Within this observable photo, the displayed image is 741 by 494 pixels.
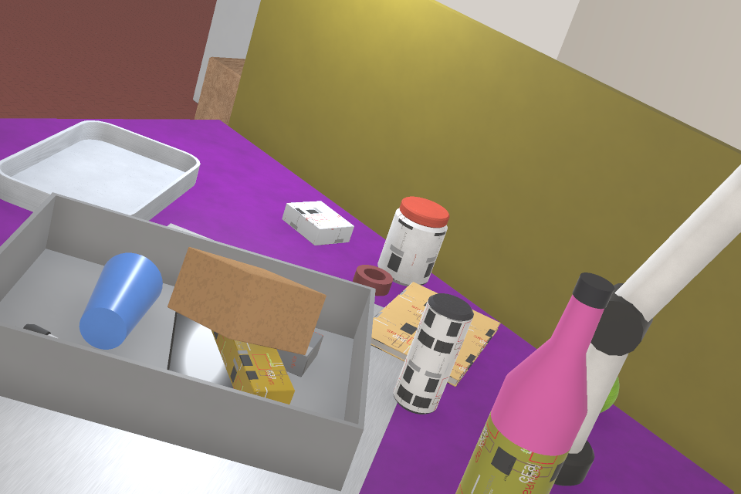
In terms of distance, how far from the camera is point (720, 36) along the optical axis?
462.1cm

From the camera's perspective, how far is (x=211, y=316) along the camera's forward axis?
982mm

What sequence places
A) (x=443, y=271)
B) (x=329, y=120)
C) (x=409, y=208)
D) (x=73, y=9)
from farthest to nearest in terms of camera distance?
(x=73, y=9) → (x=329, y=120) → (x=443, y=271) → (x=409, y=208)

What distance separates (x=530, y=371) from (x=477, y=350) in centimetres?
44.2

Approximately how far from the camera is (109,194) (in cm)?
137.9

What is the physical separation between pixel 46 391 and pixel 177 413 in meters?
0.123

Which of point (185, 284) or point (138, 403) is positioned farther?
point (185, 284)

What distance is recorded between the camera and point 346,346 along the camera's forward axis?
1.198m

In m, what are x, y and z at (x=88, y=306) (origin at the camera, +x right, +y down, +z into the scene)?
(-0.289, 0.061, 1.010)

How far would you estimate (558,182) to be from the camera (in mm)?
1352

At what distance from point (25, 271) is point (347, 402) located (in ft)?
1.307

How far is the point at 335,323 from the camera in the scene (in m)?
1.212

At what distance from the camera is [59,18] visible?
4.444 metres

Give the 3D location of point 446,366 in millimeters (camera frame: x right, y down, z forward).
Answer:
(84, 132, 1090)

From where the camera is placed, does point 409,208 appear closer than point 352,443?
No

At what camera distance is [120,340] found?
3.320 feet

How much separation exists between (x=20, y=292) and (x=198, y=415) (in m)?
0.296

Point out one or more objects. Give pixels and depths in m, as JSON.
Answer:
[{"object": "jar", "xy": [414, 241], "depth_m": 1.378}, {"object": "tray", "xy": [99, 170], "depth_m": 1.438}]
